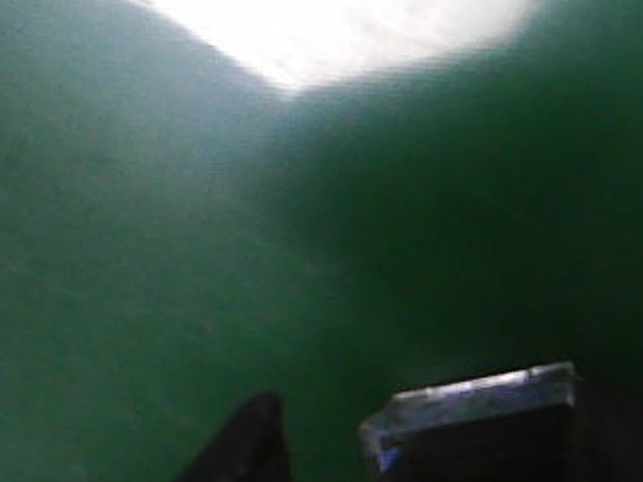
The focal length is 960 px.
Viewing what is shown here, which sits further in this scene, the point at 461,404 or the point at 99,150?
the point at 99,150

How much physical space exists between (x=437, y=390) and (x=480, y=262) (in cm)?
3.6

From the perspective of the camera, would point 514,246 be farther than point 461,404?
Yes

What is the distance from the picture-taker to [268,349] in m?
0.17

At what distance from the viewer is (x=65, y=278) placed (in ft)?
0.56

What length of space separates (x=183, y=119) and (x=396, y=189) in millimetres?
38

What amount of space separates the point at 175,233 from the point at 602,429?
91mm

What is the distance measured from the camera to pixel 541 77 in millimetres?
159

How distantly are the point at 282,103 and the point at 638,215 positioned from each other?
6.4 centimetres

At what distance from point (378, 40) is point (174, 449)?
3.10 inches

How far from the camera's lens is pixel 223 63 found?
16.4 centimetres

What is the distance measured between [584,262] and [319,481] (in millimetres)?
60

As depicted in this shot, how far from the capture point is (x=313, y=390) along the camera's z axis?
0.554 ft

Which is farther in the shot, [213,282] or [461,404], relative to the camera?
[213,282]

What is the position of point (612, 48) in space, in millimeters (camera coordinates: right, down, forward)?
(49, -33, 157)

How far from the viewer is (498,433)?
119 millimetres

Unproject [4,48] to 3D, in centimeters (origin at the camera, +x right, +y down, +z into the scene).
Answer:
(-5.1, -3.2, 16.5)

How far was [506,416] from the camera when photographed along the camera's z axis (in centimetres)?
12.0

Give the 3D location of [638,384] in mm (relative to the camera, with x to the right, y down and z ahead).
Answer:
(55, 25, 163)

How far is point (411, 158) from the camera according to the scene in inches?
6.41

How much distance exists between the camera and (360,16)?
0.16m
